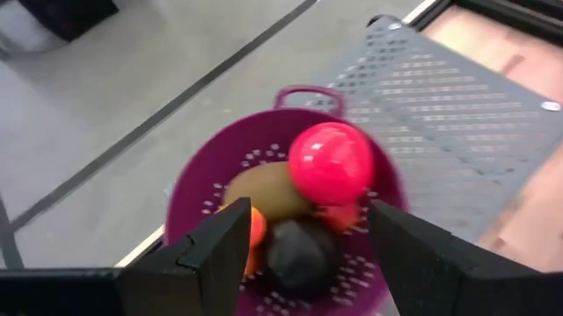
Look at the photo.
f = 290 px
the red ball seen at column 331, row 154 measured width (cm):
5.4
depth at the red ball seen at column 331, row 154 (cm):
17.0
